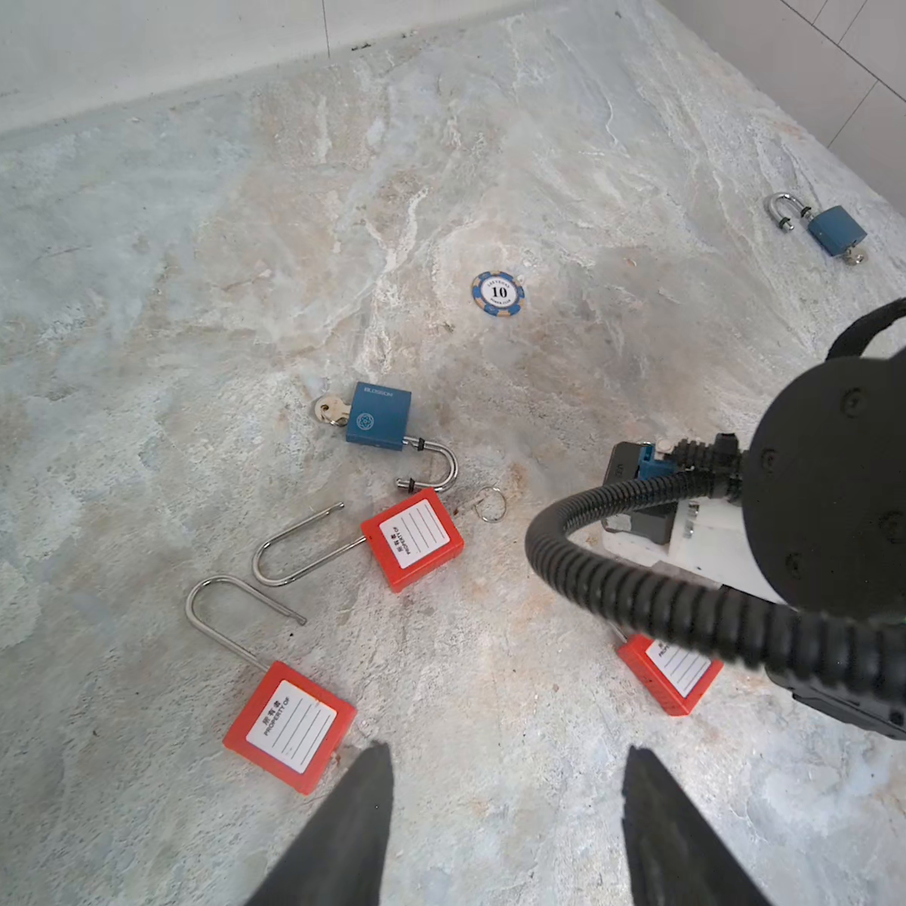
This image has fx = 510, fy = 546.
Is the blue padlock at pixel column 377, row 417 left or right of the fingertips from this viewpoint?
Left.
From the blue padlock at pixel column 377, row 417, in which camera directions and by how much does the blue-and-white chip at pixel column 498, row 293 lie? Left/right, up/down, forward/back please.
7.2 centimetres right, 9.7 centimetres up and 7.5 centimetres forward.
